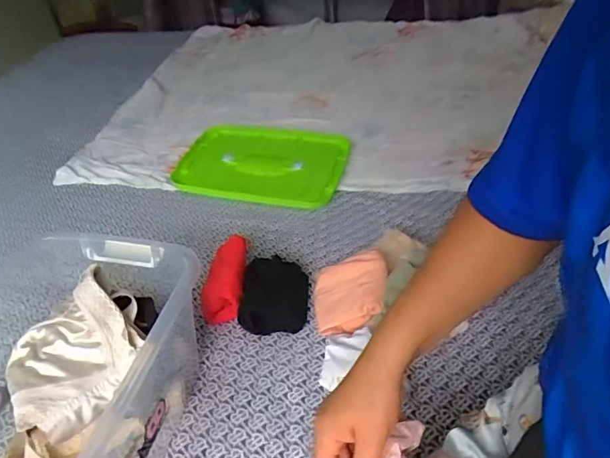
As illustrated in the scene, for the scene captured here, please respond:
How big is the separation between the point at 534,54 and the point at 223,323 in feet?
4.012

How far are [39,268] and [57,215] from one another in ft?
0.571

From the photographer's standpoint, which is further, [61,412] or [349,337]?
[349,337]

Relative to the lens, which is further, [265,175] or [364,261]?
[265,175]

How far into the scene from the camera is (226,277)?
66.1cm

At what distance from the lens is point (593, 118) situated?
9.58 inches

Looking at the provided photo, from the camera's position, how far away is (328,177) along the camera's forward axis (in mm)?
965

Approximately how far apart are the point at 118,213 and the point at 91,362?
45.4cm

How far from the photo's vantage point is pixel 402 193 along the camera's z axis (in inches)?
36.76

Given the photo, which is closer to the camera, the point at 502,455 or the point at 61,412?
the point at 502,455

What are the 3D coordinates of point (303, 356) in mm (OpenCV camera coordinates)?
(-2, 168, 636)

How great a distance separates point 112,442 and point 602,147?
1.717ft

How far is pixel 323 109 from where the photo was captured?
48.65 inches

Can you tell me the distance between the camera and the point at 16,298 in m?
0.712

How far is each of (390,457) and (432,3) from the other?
2.100 m

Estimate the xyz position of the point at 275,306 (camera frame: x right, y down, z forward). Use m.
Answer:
(-0.042, 0.106, 0.663)

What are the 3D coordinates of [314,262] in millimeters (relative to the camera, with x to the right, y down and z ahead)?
(14, 55, 781)

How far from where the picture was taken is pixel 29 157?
43.21 inches

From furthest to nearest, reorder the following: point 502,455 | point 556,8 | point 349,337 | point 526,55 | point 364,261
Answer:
1. point 556,8
2. point 526,55
3. point 364,261
4. point 349,337
5. point 502,455

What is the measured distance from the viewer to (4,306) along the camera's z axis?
70.5cm

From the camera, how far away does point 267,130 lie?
3.550ft

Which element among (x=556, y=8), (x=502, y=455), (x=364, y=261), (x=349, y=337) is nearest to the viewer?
(x=502, y=455)

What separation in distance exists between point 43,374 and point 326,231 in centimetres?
50.3
